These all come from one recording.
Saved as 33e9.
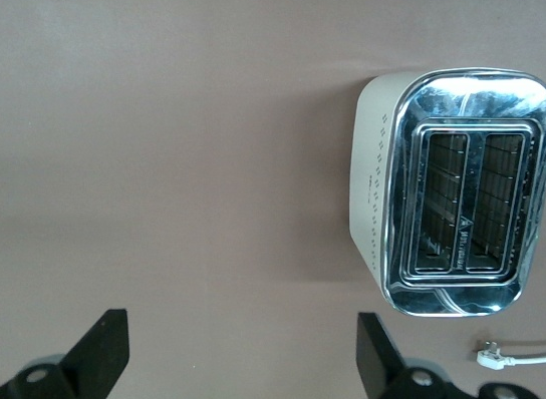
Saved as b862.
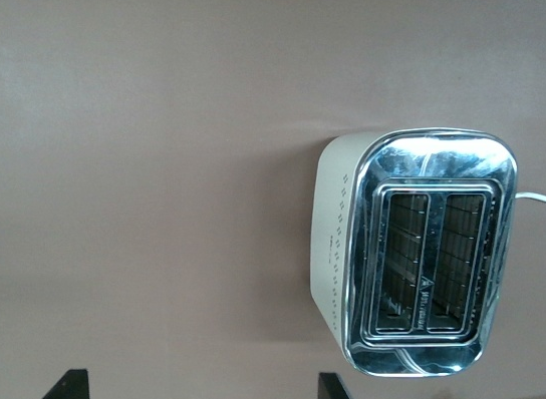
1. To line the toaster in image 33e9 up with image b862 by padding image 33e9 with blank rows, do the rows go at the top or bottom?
top
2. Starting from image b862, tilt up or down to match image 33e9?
down
